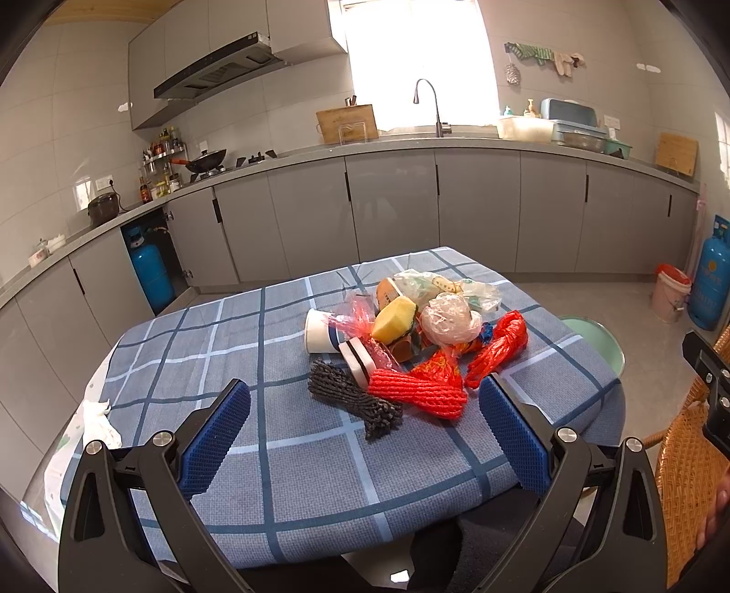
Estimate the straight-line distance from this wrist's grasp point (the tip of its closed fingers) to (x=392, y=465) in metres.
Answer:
0.180

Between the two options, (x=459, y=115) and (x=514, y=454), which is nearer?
(x=514, y=454)

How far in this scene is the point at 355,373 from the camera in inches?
12.22

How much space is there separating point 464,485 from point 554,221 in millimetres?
1435

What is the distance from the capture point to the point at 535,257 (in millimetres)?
1295

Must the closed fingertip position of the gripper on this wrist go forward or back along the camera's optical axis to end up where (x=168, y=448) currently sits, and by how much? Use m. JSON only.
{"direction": "back", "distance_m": 0.071}

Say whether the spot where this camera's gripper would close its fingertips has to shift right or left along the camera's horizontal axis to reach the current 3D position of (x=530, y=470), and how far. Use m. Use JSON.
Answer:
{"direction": "right", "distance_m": 0.052}

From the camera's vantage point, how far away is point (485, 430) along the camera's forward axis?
0.262 metres

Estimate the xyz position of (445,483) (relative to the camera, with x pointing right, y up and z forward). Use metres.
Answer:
(0.081, -0.175, 0.219)

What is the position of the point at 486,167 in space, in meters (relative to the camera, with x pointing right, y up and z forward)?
(0.582, 0.615, 1.118)

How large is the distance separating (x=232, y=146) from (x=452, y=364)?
86.93 inches

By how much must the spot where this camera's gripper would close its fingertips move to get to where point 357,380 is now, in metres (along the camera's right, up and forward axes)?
(-0.005, -0.056, 0.180)

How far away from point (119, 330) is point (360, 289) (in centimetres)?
147.3

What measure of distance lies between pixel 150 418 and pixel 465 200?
4.564 ft

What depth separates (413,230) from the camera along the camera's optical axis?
1359 mm

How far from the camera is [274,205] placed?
1410 mm

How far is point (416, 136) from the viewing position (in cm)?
152.5

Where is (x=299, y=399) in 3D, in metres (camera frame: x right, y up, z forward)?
(-0.080, -0.129, 0.345)

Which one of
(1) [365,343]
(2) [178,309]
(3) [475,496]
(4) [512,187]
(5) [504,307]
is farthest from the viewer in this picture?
(2) [178,309]

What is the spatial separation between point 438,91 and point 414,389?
183.5cm

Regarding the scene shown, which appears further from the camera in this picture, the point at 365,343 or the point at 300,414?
the point at 365,343

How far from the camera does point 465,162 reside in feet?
3.707

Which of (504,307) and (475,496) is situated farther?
(504,307)

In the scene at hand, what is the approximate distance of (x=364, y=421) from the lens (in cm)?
30.0

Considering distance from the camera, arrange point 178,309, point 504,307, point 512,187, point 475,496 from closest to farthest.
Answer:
point 475,496 < point 504,307 < point 512,187 < point 178,309

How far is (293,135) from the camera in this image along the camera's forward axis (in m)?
1.682

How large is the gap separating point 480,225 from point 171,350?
1.348 meters
